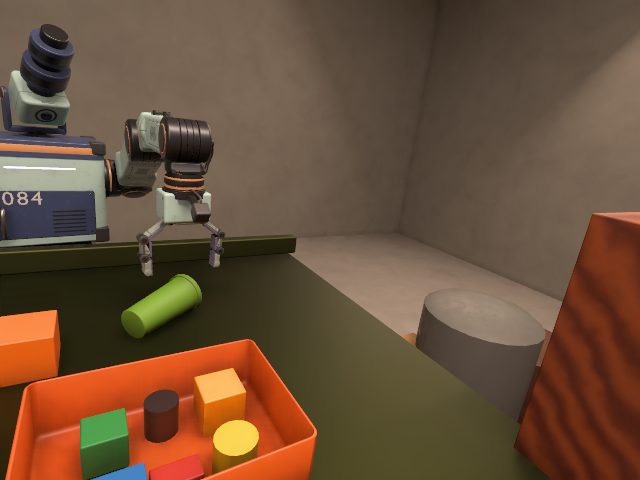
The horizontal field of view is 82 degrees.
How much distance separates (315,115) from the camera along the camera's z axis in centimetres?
353.1

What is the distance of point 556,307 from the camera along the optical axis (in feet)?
9.45

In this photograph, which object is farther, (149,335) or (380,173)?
(380,173)

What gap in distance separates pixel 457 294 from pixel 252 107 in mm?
2542

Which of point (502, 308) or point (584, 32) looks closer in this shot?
point (502, 308)

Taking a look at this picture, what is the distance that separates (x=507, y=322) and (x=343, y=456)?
37.80 inches

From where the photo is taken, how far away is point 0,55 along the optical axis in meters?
2.29

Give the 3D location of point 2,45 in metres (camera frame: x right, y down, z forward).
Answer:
(-1.976, -1.210, 2.280)

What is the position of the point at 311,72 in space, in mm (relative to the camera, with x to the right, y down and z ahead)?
(-78, -1545, 3379)

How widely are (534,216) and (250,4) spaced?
116.23 inches

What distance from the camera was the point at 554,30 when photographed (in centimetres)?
296.1

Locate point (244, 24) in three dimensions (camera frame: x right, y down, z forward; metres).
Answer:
(-0.610, -1.742, 2.961)

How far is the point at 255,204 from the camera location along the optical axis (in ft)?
11.44

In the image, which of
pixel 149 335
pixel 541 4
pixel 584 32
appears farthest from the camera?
pixel 541 4

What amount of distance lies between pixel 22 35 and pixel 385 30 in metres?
2.97

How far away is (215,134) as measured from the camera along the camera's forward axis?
10.182 ft

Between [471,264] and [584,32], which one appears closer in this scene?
[584,32]

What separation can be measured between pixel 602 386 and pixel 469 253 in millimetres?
3582

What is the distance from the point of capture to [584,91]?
280.6 centimetres

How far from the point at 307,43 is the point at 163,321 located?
3.29 meters

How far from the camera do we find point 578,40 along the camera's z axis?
2.82 metres

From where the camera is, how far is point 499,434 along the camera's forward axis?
474 mm

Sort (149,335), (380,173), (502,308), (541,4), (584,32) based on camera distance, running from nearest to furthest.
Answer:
(149,335) < (502,308) < (584,32) < (541,4) < (380,173)
